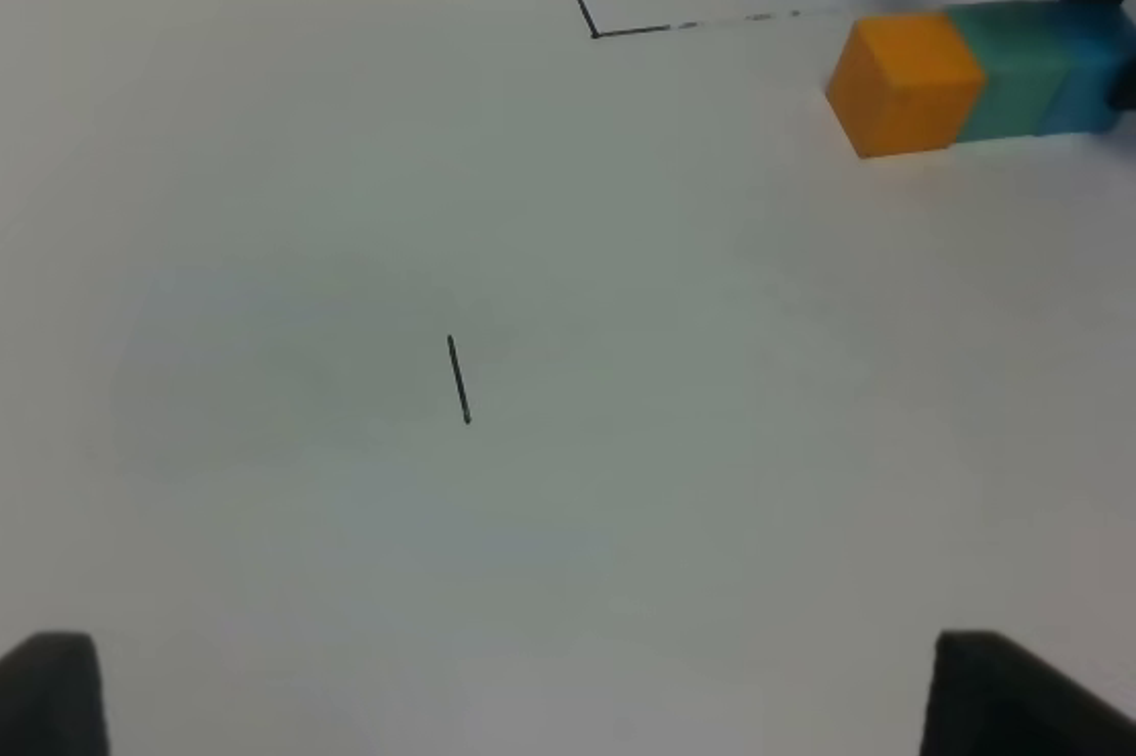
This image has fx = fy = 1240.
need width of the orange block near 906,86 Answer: 6.3 cm
